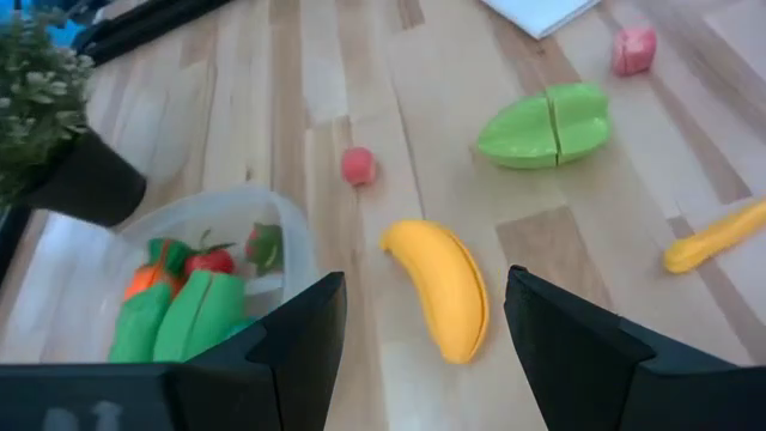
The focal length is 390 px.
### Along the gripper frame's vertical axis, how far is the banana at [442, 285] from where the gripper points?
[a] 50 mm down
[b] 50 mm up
a

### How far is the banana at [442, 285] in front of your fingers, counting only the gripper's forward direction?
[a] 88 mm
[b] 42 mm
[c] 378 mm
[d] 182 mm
a

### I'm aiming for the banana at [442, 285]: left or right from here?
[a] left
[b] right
b

